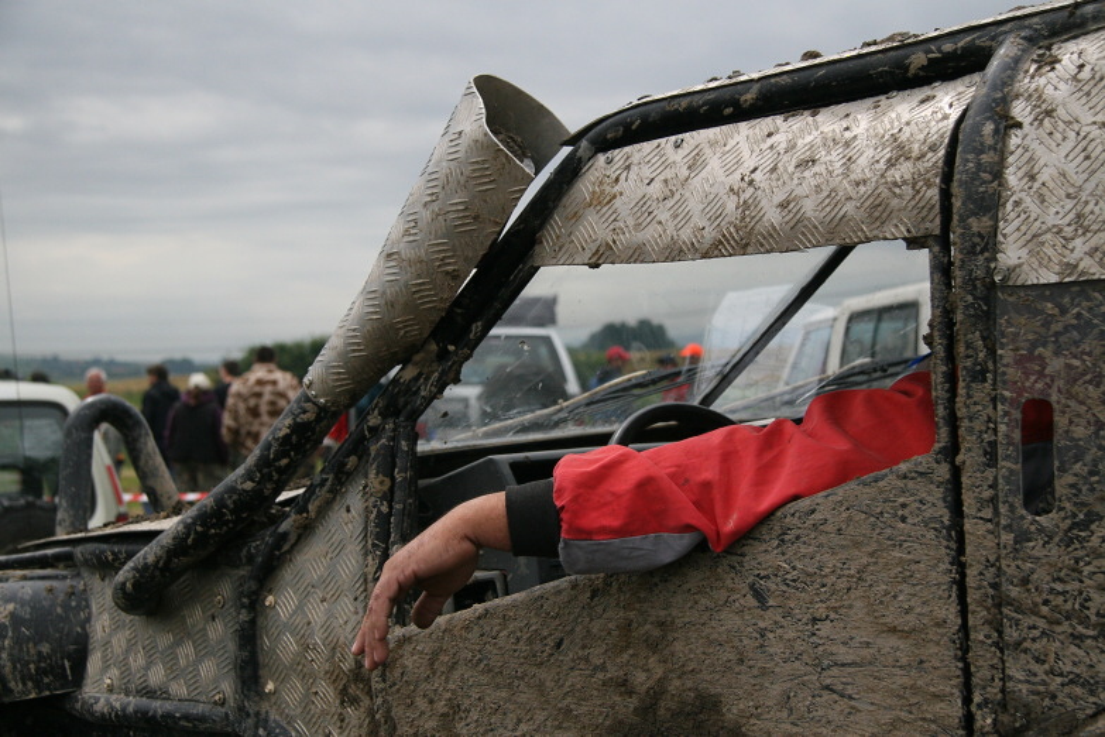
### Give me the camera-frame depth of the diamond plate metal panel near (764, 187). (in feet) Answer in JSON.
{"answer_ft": 7.1}

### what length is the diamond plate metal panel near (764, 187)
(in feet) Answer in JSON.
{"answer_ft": 1.8}

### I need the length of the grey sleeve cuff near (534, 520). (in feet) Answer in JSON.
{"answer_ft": 0.3}

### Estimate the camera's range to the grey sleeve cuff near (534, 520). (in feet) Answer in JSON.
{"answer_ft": 7.2}

